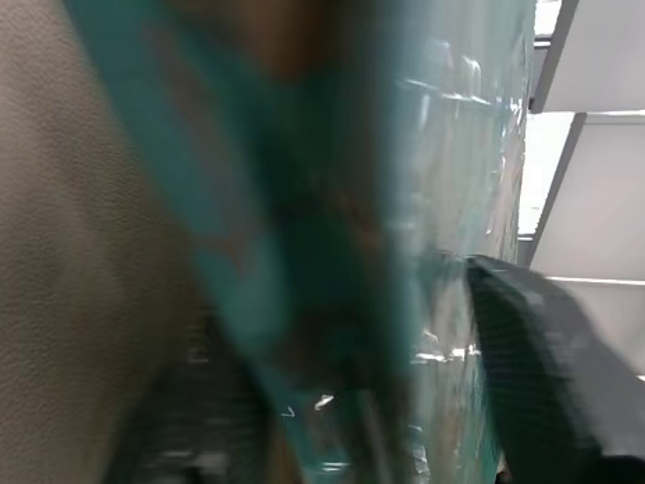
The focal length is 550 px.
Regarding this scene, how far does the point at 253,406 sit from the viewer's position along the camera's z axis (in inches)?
2.76

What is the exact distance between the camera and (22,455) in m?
0.07

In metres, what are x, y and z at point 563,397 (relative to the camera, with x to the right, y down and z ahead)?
(0.030, 0.019, 0.066)

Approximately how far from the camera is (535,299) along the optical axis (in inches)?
3.09

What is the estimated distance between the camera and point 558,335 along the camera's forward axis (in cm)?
7.2

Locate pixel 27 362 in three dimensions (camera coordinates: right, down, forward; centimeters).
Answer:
(-4.1, 1.7, 7.5)

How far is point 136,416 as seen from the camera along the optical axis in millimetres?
71

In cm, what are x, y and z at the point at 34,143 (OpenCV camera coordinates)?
(-4.1, -1.4, 7.8)

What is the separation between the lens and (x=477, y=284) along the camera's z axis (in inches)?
3.69

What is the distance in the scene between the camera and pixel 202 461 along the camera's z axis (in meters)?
0.06

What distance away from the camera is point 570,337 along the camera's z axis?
2.81 inches

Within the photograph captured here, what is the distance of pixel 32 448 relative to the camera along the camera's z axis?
75mm
